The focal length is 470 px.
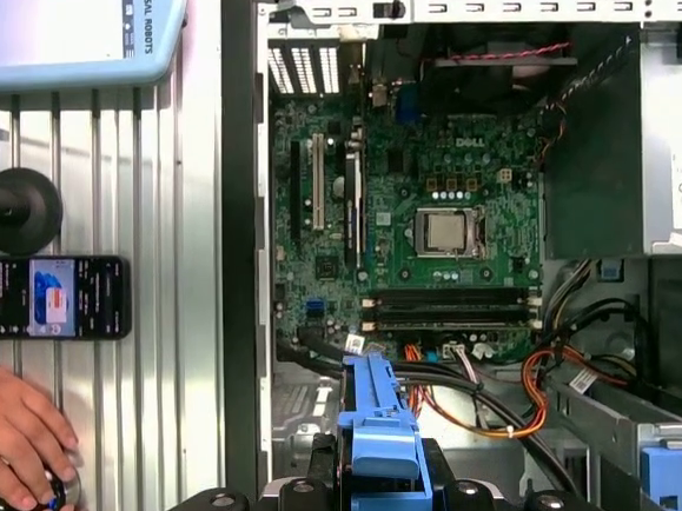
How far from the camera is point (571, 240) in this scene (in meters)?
0.38

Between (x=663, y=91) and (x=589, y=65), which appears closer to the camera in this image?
(x=663, y=91)

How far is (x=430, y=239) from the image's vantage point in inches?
16.54

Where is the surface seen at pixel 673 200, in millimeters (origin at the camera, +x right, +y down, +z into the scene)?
(206, -34, 284)

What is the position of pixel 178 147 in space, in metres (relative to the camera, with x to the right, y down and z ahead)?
(-0.157, -0.104, 0.454)

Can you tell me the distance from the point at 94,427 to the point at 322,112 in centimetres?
37.2

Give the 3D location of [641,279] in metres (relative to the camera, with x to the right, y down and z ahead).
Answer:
(0.283, 0.023, 0.429)

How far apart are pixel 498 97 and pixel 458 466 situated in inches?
13.05

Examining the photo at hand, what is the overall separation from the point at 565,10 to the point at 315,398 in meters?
0.32

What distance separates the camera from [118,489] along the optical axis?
1.454 feet

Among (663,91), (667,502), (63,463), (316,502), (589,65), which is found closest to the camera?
(316,502)

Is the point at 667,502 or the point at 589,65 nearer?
the point at 667,502

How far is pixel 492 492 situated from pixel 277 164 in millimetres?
366

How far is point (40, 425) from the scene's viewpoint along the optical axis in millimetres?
421

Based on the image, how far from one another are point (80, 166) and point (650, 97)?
1.562 feet

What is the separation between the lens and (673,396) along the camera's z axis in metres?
0.36

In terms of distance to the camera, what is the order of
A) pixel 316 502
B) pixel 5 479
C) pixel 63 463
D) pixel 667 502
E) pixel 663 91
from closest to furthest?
1. pixel 316 502
2. pixel 667 502
3. pixel 663 91
4. pixel 5 479
5. pixel 63 463

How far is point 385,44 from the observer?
1.092 feet

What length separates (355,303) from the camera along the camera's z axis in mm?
426

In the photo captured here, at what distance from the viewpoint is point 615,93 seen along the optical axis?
0.32 m

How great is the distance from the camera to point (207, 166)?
1.485 ft

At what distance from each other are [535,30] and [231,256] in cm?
22.8

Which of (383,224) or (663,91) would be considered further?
(383,224)
